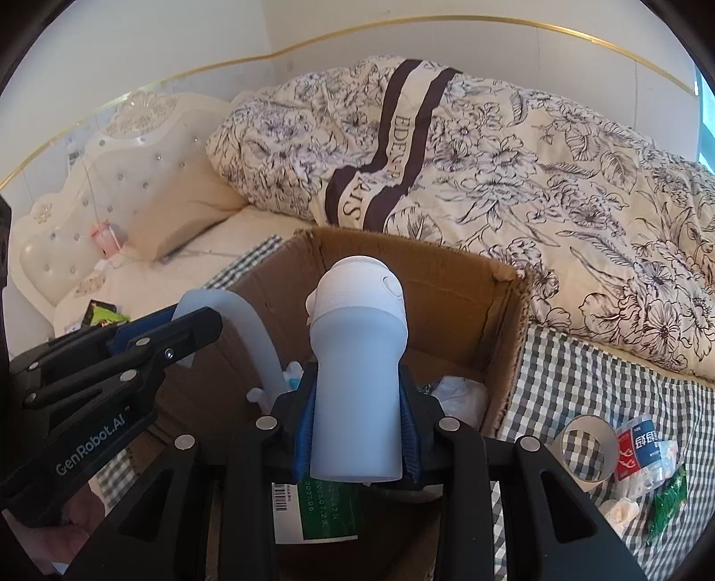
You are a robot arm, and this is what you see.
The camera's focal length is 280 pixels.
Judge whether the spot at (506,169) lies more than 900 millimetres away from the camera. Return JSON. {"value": false}
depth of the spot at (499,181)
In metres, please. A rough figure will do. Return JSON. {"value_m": 0.43}
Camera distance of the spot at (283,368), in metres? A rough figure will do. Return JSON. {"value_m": 0.30}
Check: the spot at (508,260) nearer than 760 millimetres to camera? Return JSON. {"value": true}
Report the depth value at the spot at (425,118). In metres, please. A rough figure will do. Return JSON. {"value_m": 0.50}
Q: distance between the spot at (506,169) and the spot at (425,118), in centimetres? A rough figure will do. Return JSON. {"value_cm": 21}
